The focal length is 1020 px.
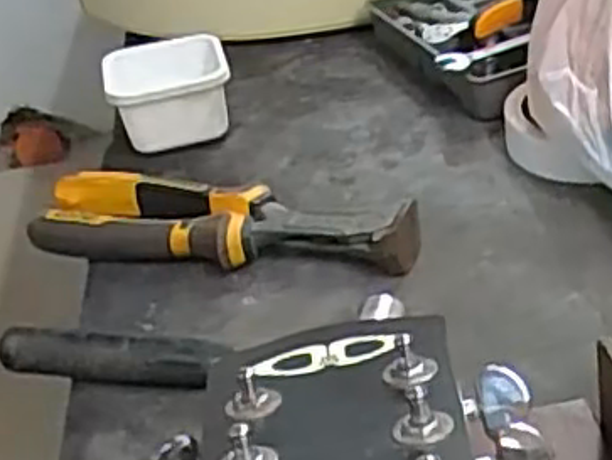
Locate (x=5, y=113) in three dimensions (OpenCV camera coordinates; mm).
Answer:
(-722, -283, 2563)

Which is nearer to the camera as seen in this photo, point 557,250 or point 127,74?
point 557,250

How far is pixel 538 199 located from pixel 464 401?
258mm

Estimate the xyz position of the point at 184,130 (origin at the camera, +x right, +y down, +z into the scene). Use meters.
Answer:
(-0.074, -0.061, 0.635)

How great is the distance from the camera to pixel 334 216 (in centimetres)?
50.8

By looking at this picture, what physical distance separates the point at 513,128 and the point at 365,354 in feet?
0.94

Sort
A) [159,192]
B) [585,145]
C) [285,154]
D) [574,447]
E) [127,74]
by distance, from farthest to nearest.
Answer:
[127,74], [285,154], [159,192], [585,145], [574,447]

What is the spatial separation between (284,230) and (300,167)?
0.279 feet

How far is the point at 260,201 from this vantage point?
0.54m

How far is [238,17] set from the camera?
32.53 inches

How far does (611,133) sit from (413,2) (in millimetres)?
257

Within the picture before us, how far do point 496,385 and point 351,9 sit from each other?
54.0cm

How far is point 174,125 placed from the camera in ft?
2.07

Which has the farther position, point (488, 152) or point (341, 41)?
point (341, 41)

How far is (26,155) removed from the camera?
254.1 cm

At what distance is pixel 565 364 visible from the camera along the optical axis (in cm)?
42.1

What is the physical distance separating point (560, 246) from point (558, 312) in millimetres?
53

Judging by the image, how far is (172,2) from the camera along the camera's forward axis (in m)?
0.83

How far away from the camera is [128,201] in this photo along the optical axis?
0.58 meters

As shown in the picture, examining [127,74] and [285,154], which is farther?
[127,74]

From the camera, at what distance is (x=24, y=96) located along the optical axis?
2.49 meters

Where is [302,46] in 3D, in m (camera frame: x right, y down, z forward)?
(-0.002, -0.135, 0.748)

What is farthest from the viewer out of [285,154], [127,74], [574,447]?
[127,74]
